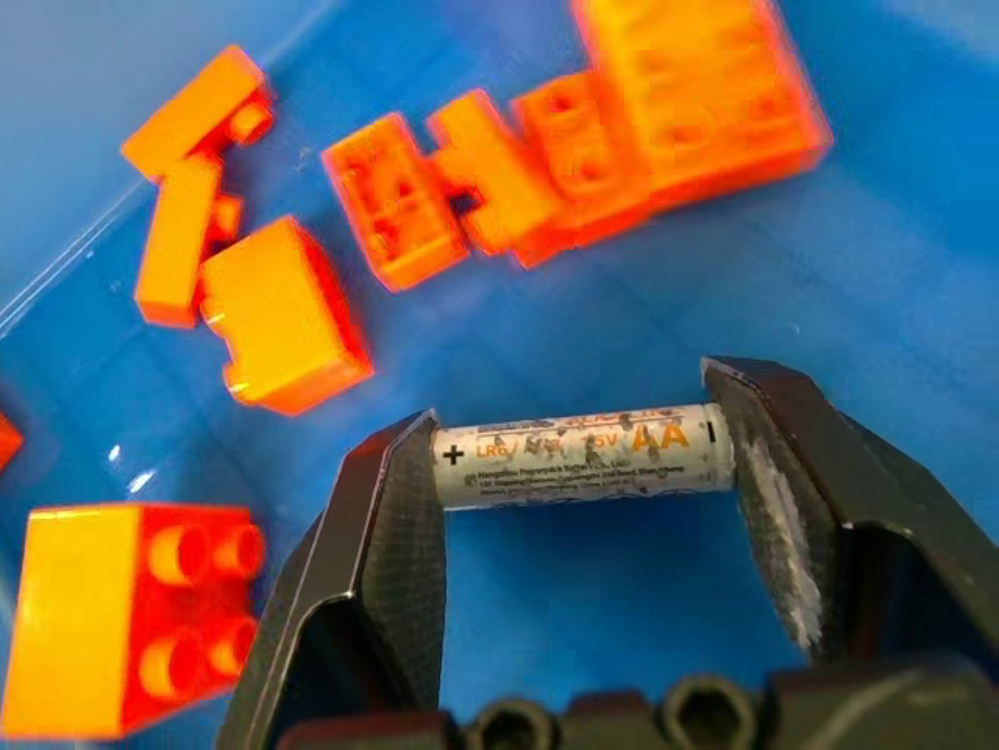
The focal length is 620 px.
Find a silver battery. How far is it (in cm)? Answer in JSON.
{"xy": [583, 458], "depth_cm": 9.4}
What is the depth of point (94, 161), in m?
0.139
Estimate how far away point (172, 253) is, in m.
0.121
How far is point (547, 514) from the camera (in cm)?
10.8
